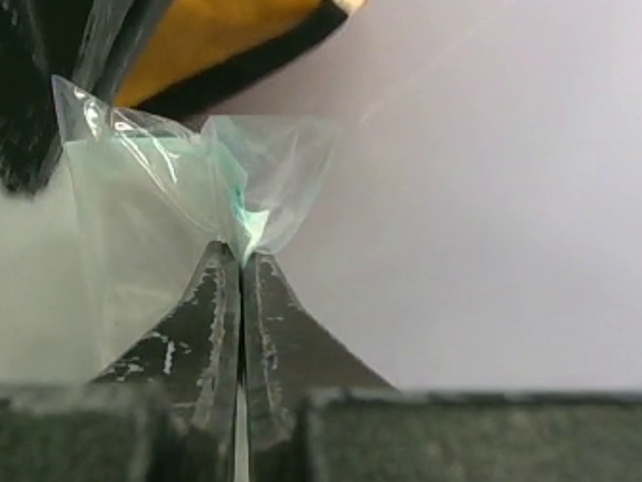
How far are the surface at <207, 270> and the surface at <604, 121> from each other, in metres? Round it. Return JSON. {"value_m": 0.50}
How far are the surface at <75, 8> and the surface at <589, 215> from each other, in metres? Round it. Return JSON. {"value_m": 0.45}
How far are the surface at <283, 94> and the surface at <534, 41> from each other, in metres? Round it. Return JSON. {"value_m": 0.25}
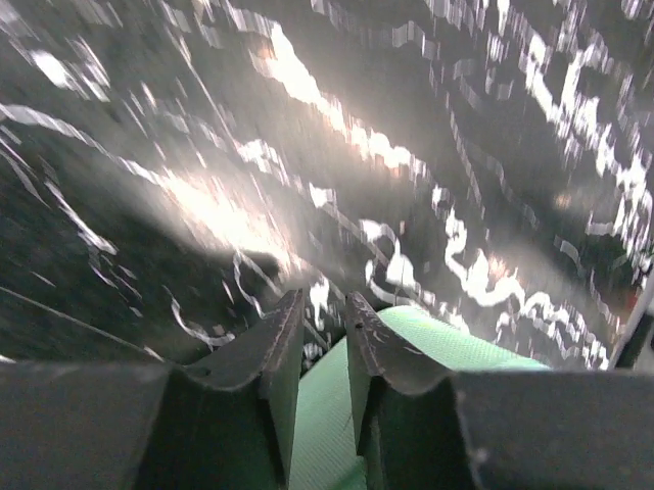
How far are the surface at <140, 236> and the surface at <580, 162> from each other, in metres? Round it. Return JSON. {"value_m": 0.28}
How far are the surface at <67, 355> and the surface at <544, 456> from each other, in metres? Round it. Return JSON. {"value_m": 0.16}
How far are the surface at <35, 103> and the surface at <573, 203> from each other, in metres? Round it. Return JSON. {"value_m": 0.30}
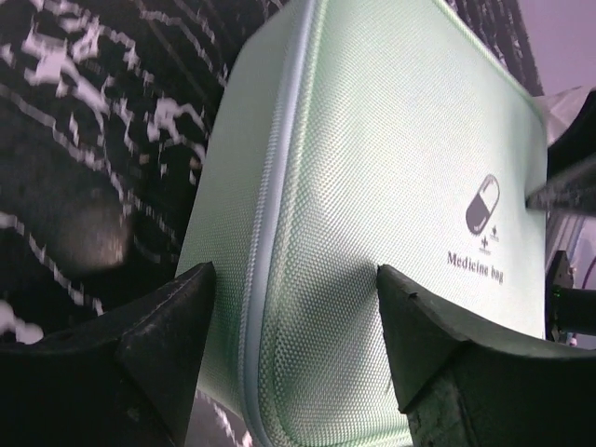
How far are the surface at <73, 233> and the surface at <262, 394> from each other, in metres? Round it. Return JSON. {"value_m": 0.11}
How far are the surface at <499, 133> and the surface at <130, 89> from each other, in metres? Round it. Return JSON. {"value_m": 0.21}
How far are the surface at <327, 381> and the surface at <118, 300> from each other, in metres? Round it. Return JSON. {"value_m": 0.11}
